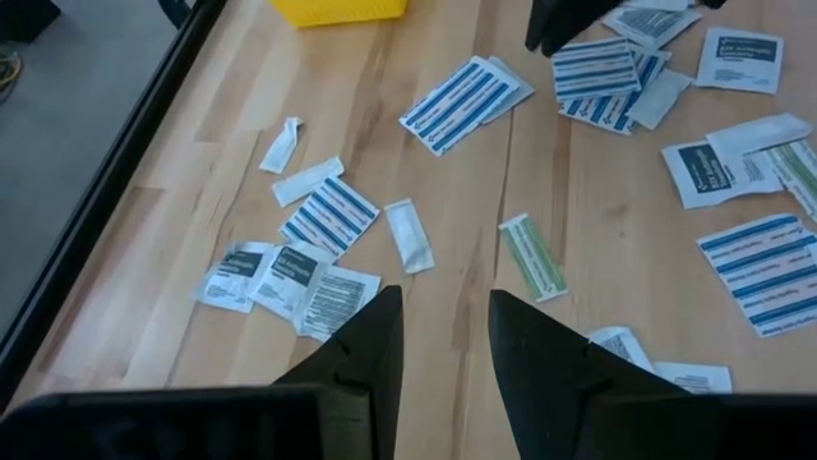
**How far does the striped strip at column 329, row 214 sit to either side of the jaws?**
0.076 meters left

**Is the greenish strip at column 532, row 256 rightward of where the gripper currently is?**
yep

**How much more must the gripper move forward for its fingers to be level with the greenish strip at column 532, row 256?**
0.157 meters

**Along the gripper's pointing direction, would the striped strip at column 329, row 214 lie beyond a 0.1 meters advance?**
yep

